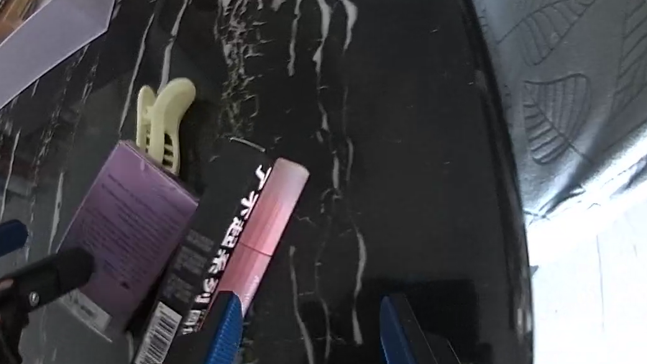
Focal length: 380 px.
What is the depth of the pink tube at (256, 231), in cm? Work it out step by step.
Physical size ≈ 1.6 cm
Opposite edges: (243, 226), (278, 242)
Size in the image = sqrt((278 - 243)^2 + (242 - 226)^2) = 38 px
Depth = focal length * physical size / size in the image = 380 * 1.6 / 38 = 16.0 cm
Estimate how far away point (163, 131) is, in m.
0.185
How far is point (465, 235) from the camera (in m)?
0.146
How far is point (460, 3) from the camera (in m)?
0.177
